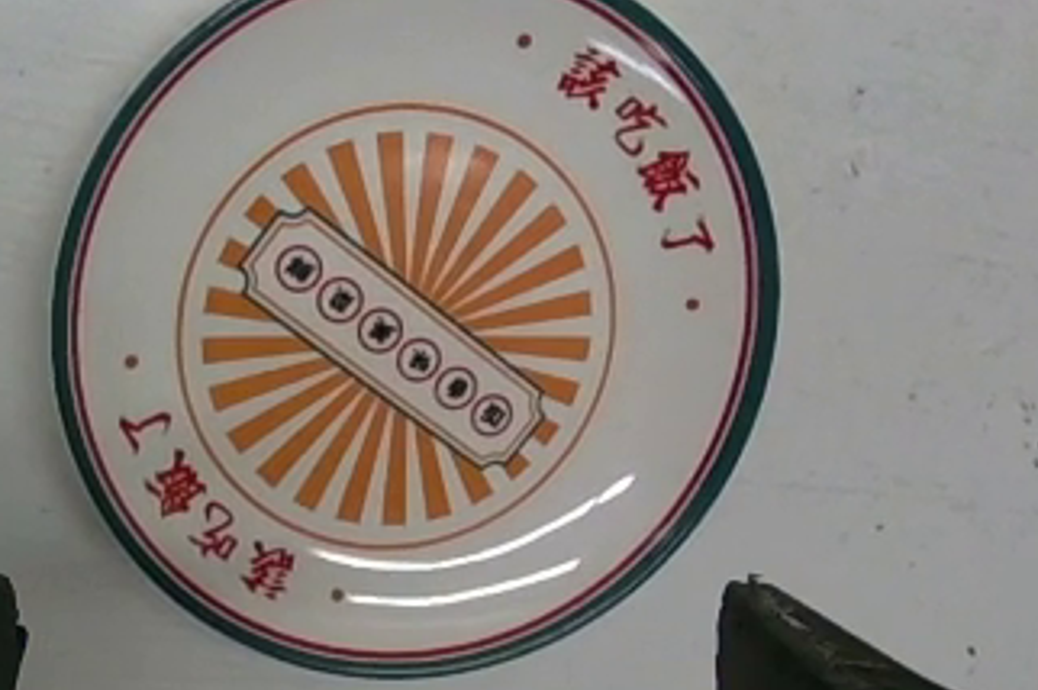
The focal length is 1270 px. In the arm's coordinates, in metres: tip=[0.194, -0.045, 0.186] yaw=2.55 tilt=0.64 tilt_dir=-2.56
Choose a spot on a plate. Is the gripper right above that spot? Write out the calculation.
Plate: at (417, 275)
Going straight down, the gripper lands at: (192, 338)
Gap right in the image ~ 0.055 m
Gap up in the image ~ 0.012 m
Image right, in the arm's axes = (cos(yaw), sin(yaw)) = (cos(2.55), sin(2.55)) = (-0.830, 0.558)
Image up, in the arm's axes = (-sin(yaw), cos(yaw)) = (-0.558, -0.830)
Move = gap right * image right + gap up * image up = 0.055 * (-0.830, 0.558) + 0.012 * (-0.558, -0.830) = (-0.052, 0.021) m
New position = tip + move = (0.194, -0.045) + (-0.052, 0.021) = (0.142, -0.024) m
Length of the move = sqrt((-0.052)**2 + 0.021**2) = 0.056 m
Lined up (within 0.02 m)? 0.056 >= 0.02, so no
